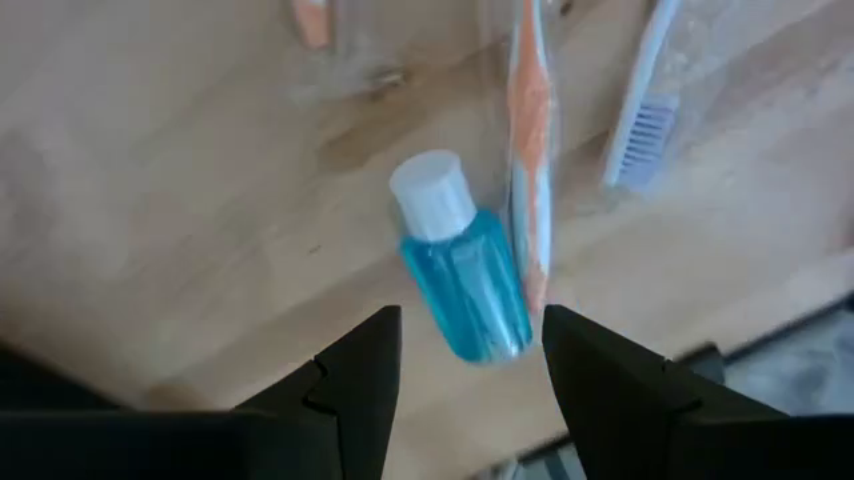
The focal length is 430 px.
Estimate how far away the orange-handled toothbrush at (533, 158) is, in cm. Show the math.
True size ≈ 1.6 cm
Edges: (510, 158), (553, 158)
Apparent size = 553 - 510 = 43 px
Distance = focal length · true size / apparent size = 430 · 1.6 / 43 = 16.0 cm
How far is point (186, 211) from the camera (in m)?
0.137
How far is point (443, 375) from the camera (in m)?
0.212
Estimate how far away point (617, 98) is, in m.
0.143
